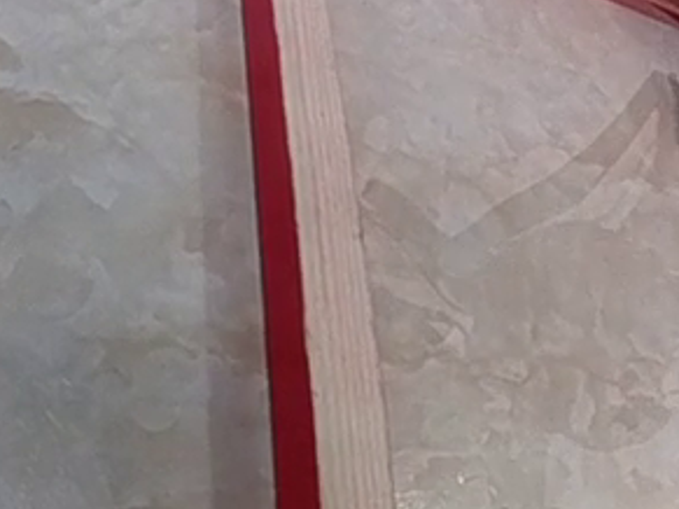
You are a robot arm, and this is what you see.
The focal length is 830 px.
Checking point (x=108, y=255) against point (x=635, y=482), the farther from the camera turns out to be point (x=635, y=482).
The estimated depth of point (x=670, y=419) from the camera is 22.0 cm.
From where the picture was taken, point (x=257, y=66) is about 20.4 cm away.
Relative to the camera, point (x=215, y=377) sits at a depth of 16.6 cm.
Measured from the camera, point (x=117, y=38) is 19.8 cm away.
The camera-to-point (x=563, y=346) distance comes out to 21.4 cm.
